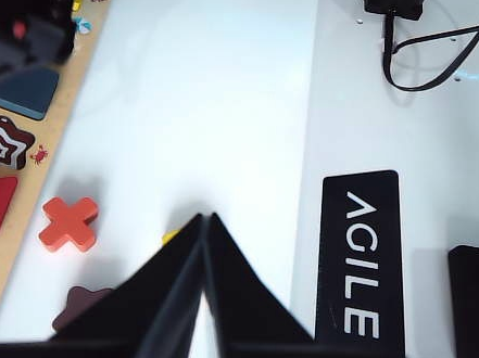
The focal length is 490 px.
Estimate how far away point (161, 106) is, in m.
0.460
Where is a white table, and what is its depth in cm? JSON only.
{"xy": [203, 55], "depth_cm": 50.1}
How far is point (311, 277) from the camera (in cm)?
46.4
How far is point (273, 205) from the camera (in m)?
0.429
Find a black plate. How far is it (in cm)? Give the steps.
Position in the image: (360, 254)
Endpoints: (354, 173), (360, 343)
Apparent size = √((360 - 354)² + (343 - 173)²) = 170 px
Actual size ≈ 17.2 cm
Distance = focal length · actual size / apparent size = 490 · 17.2 / 170 = 49.6 cm
